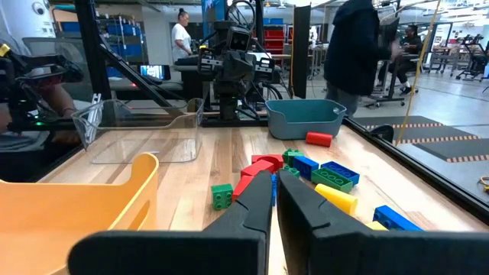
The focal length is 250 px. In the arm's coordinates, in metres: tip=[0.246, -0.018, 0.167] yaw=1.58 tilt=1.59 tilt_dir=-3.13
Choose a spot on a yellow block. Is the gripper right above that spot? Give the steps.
Yellow block: at (345, 202)
Going straight down, the gripper lands: below the picture
Gap right in the picture ≈ 0.134 m
Gap up in the picture ≈ 0.215 m
Picture right, in the arm's axes = (cos(yaw), sin(yaw)) = (cos(1.58), sin(1.58)) = (-0.009, 1.000)
Picture up, in the arm's axes = (-sin(yaw), cos(yaw)) = (-1.000, -0.009)
Move = gap right · picture right + gap up · picture up = 0.134 · (-0.009, 1.000) + 0.215 · (-1.000, -0.009) = (-0.216, 0.132) m
Goal = tip + move = (0.246, -0.018) + (-0.216, 0.132) = (0.030, 0.114) m
Distance to move = √((-0.216)² + 0.132²) = 0.253 m
Lined up (within 0.02 m)? 0.253 ≥ 0.02, so no
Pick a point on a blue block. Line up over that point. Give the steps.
Blue block: at (331, 165)
Going straight down, the gripper lands: below the picture
Gap right in the picture ≈ 0.151 m
Gap up in the picture ≈ 0.334 m
Picture right, in the arm's axes = (cos(yaw), sin(yaw)) = (cos(1.58), sin(1.58)) = (-0.009, 1.000)
Picture up, in the arm's axes = (-sin(yaw), cos(yaw)) = (-1.000, -0.009)
Move = gap right · picture right + gap up · picture up = 0.151 · (-0.009, 1.000) + 0.334 · (-1.000, -0.009) = (-0.335, 0.148) m
Goal = tip + move = (0.246, -0.018) + (-0.335, 0.148) = (-0.089, 0.130) m
Distance to move = √((-0.335)² + 0.148²) = 0.366 m
Lined up before the move (within 0.02 m)? 0.366 ≥ 0.02, so no
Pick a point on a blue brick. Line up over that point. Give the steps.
Blue brick: at (306, 165)
Going straight down, the gripper lands: below the picture
Gap right in the picture ≈ 0.100 m
Gap up in the picture ≈ 0.326 m
Picture right, in the arm's axes = (cos(yaw), sin(yaw)) = (cos(1.58), sin(1.58)) = (-0.009, 1.000)
Picture up, in the arm's axes = (-sin(yaw), cos(yaw)) = (-1.000, -0.009)
Move = gap right · picture right + gap up · picture up = 0.100 · (-0.009, 1.000) + 0.326 · (-1.000, -0.009) = (-0.327, 0.097) m
Goal = tip + move = (0.246, -0.018) + (-0.327, 0.097) = (-0.081, 0.079) m
Distance to move = √((-0.327)² + 0.097²) = 0.341 m
Lined up before the move (within 0.02 m)? 0.341 ≥ 0.02, so no
